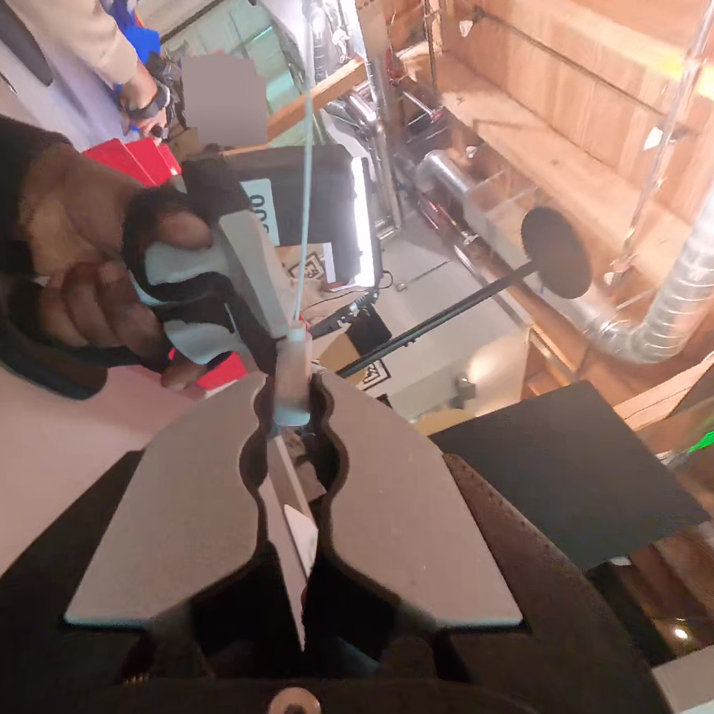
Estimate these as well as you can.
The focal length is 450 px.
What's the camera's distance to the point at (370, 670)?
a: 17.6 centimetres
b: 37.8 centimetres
b
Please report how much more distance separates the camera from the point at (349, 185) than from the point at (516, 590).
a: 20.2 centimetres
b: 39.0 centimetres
a
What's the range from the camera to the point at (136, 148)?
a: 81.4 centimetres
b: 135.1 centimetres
a
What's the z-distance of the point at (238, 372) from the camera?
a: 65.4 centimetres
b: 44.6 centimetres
a
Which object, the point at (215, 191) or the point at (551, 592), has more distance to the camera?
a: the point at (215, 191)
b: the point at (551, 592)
a
